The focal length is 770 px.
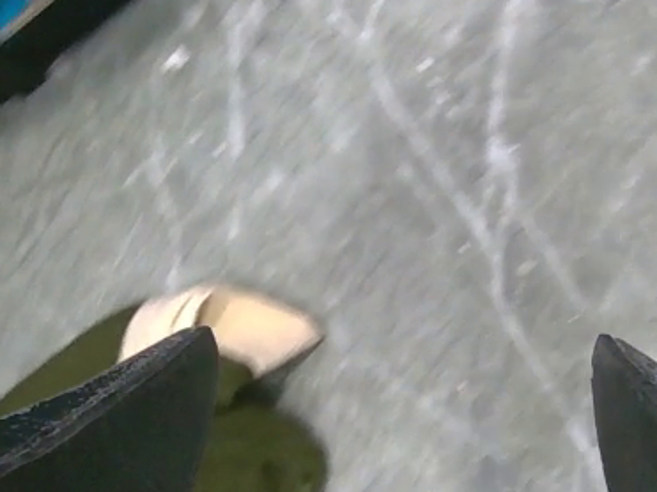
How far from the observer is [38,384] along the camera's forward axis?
38.4 cm

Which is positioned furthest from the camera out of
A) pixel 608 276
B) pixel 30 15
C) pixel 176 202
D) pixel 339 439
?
pixel 176 202

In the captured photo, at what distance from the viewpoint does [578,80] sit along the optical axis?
1.129 ft

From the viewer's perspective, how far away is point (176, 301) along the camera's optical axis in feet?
1.152

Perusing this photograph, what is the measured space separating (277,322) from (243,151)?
0.318ft

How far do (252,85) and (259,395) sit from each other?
0.157m

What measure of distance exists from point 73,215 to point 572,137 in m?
0.256

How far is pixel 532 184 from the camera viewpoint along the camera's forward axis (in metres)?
0.338

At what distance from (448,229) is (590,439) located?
11.1cm

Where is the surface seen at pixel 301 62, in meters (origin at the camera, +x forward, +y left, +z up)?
(0.396, 0.012, 0.093)

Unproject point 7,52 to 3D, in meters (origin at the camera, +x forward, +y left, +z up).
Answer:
(0.413, 0.160, 0.098)

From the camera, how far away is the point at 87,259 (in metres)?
0.405

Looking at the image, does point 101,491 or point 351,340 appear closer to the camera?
point 101,491

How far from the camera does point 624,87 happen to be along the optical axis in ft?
1.103

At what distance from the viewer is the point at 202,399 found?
0.145 metres

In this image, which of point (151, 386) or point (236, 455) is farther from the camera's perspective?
point (236, 455)

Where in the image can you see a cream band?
[248,324]

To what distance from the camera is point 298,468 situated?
0.332m
